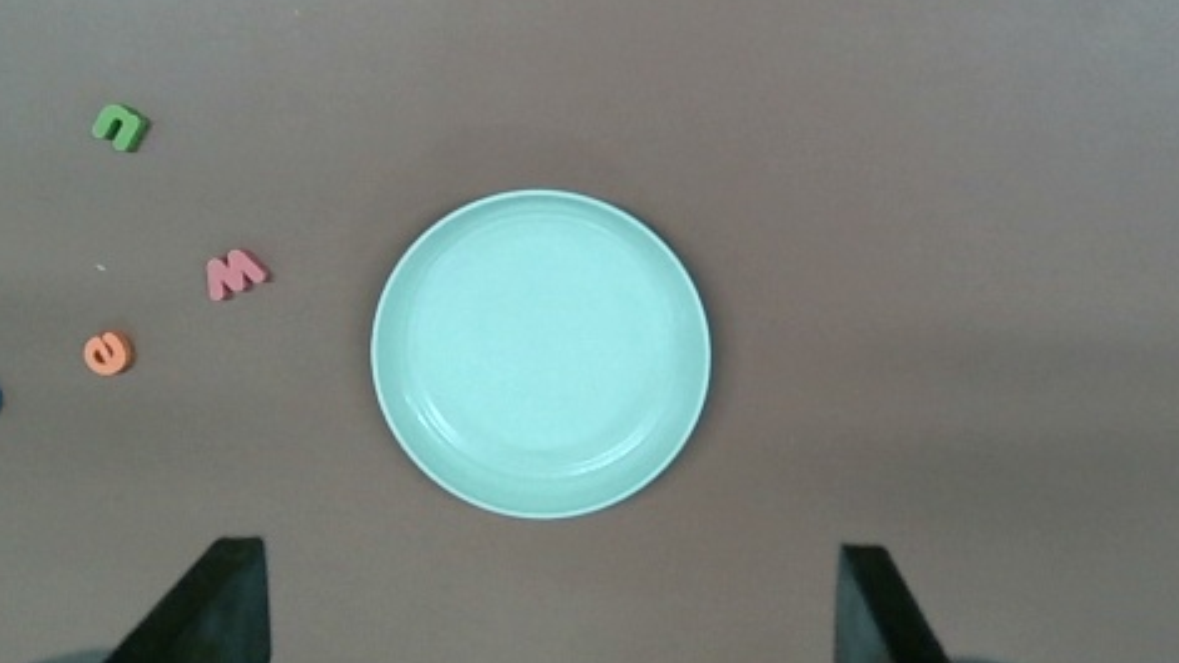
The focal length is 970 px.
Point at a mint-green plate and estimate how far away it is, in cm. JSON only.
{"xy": [544, 354], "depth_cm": 58.5}
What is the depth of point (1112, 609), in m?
0.608
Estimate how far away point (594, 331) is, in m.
0.583
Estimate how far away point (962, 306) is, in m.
0.585
